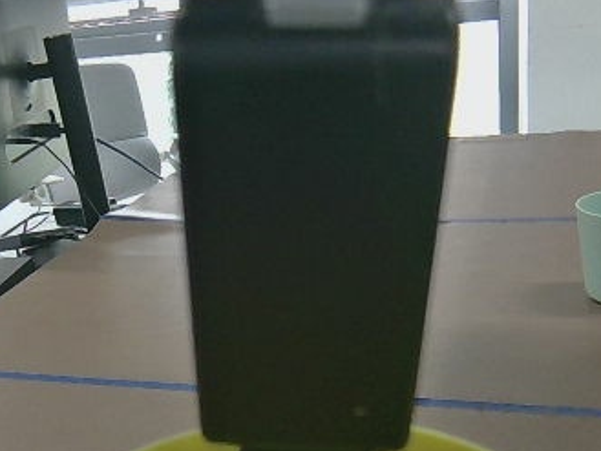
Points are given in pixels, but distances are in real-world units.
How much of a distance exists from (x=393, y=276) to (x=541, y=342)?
60.2 cm

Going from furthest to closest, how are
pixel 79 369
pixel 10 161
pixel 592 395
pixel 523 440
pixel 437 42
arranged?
pixel 10 161, pixel 79 369, pixel 592 395, pixel 523 440, pixel 437 42

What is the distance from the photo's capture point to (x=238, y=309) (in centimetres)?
12.4

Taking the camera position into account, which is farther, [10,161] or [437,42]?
[10,161]

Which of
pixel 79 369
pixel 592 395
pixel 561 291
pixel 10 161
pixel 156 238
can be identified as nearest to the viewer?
pixel 592 395

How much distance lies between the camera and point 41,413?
64.9 centimetres

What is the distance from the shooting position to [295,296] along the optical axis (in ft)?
0.403

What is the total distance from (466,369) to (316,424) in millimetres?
544

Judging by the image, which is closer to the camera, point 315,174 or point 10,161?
point 315,174

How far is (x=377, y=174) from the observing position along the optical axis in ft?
0.375

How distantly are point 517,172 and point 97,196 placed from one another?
58.1 cm

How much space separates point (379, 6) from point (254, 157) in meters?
0.025

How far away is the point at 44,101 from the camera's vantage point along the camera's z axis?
1254mm

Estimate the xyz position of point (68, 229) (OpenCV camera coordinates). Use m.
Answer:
(-0.354, 0.005, 1.279)

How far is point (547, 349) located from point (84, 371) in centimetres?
38.1

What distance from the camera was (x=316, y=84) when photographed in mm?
110

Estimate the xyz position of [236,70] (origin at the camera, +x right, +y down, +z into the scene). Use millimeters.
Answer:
(-8, -20, 110)

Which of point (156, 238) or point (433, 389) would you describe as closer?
point (433, 389)

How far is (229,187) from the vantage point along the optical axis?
0.116m

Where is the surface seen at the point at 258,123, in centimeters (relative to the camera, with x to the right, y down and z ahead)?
(-0.6, -1.3, 11.2)

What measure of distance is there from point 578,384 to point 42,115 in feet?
2.938

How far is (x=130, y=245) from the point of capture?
1006mm

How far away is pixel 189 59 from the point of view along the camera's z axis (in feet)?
0.361
